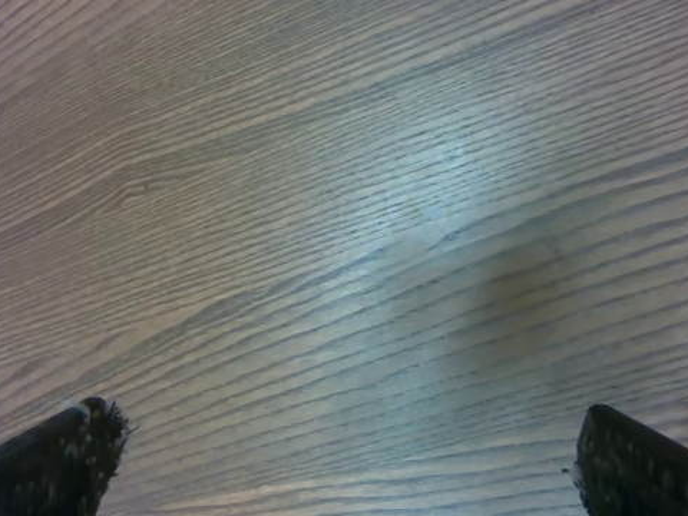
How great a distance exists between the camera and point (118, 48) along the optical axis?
0.30 meters

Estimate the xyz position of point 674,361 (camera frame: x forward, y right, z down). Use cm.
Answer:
(22.3, 16.2, 5.1)

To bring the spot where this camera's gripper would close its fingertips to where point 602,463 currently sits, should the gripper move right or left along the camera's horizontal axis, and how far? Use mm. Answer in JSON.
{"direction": "right", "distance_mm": 46}

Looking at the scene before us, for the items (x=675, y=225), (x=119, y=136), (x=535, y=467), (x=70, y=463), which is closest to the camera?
(x=70, y=463)

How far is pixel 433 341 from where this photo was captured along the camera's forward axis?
0.837 feet

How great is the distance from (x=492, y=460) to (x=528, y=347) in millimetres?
66

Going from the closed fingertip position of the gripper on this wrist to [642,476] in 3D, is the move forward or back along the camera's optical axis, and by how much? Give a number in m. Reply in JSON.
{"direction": "back", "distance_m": 0.021}

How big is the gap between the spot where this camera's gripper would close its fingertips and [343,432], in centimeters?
19.1

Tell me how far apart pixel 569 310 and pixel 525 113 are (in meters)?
0.10

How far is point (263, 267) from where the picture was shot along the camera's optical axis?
0.28 metres

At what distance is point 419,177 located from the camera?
25.1 cm

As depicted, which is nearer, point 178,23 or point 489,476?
point 489,476

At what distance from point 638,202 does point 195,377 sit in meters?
0.27

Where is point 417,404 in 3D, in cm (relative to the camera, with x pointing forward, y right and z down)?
(26.0, 4.1, 8.2)

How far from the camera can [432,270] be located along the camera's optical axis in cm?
25.3

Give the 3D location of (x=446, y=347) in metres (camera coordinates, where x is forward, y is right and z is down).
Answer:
(0.253, 0.056, 0.049)

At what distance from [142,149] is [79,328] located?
13.1 centimetres

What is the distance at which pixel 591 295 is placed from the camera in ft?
0.76

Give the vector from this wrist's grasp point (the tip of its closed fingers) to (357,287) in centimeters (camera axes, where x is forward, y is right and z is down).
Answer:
(17.0, 0.6, -1.8)

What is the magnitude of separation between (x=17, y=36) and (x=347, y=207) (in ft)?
0.86

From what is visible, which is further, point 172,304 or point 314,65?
point 172,304

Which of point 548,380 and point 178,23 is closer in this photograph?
point 548,380

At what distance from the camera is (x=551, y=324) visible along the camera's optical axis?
238mm

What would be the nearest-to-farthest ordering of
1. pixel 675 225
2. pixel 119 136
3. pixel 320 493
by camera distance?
1. pixel 675 225
2. pixel 320 493
3. pixel 119 136

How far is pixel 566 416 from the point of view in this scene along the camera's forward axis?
23.8 centimetres

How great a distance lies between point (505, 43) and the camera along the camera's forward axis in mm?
235

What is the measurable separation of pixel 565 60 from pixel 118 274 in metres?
0.29
